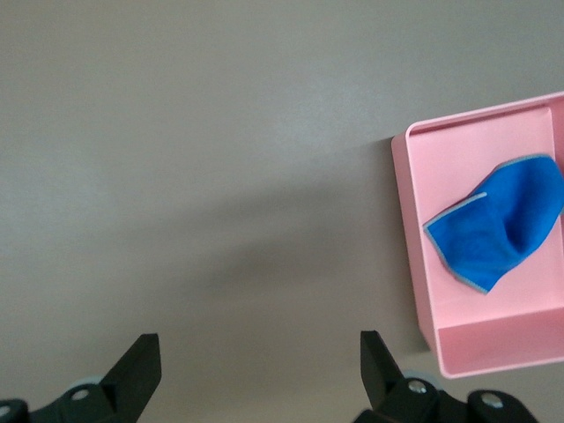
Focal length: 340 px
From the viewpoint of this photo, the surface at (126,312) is fifty-four centimetres away.
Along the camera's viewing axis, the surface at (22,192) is fifty-one centimetres out.
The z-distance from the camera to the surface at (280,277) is fifty-two centimetres.
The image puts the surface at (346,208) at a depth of fifty centimetres.
